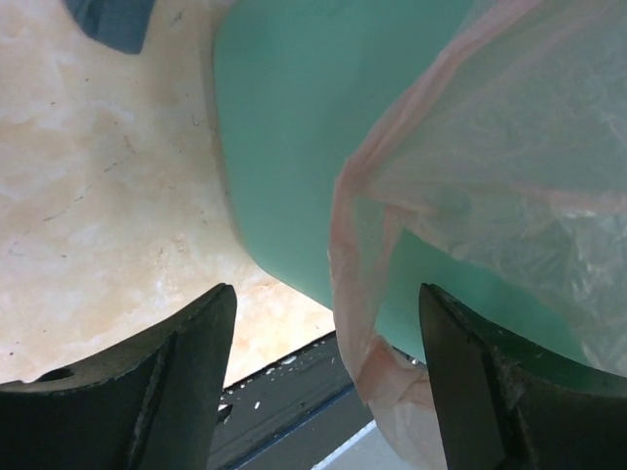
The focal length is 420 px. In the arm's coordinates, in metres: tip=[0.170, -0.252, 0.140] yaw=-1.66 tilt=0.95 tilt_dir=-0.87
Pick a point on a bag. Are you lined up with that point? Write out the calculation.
Bag: pixel (598, 211)
Where the gripper would land if lowered vertically: (167, 228)
Error right in the image ≈ 0.017 m
Error up in the image ≈ 0.038 m
Image right, in the arm's axes = (cos(yaw), sin(yaw)) = (cos(-1.66), sin(-1.66)) = (-0.089, -0.996)
Image up, in the arm's axes = (-sin(yaw), cos(yaw)) = (0.996, -0.089)
Move = error right · image right + error up · image up = 0.017 · (-0.089, -0.996) + 0.038 · (0.996, -0.089) = (0.036, -0.020) m
Target = tip + move = (0.170, -0.252) + (0.036, -0.020) = (0.206, -0.272) m
Length of the move = √(0.036² + (-0.020)²) = 0.041 m
Lined up (within 0.02 m)? 0.041 ≥ 0.02, so no
